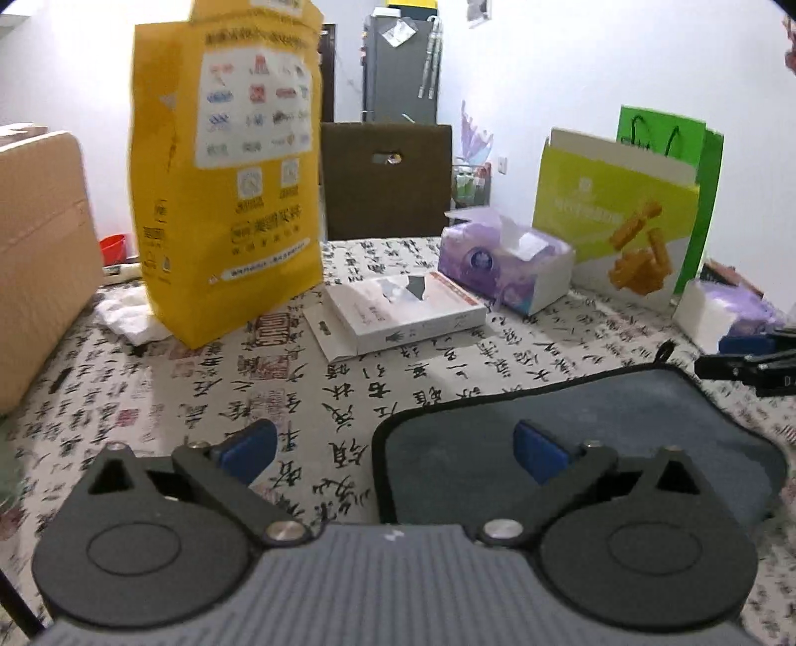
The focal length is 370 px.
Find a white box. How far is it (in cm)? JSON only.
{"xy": [374, 315], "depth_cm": 32.2}
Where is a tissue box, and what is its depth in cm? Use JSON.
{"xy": [518, 265], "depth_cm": 35.2}
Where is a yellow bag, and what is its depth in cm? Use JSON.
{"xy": [225, 84], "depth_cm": 20.4}
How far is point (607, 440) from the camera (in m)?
0.217
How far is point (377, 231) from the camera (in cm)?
109.4
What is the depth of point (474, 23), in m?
1.634
